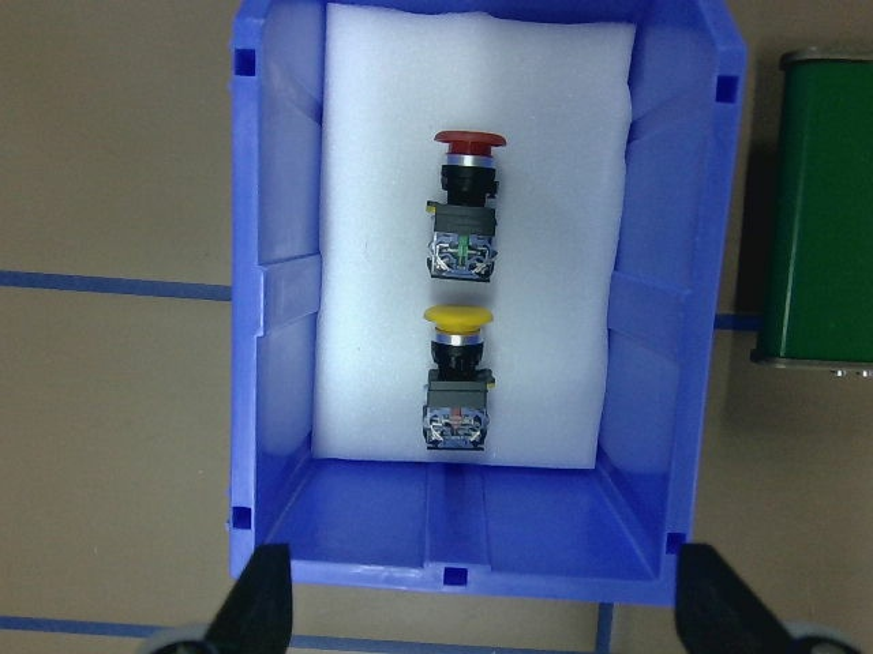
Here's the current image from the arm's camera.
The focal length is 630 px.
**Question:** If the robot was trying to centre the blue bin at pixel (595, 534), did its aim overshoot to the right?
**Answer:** no

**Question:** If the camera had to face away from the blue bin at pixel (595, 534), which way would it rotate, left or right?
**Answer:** left

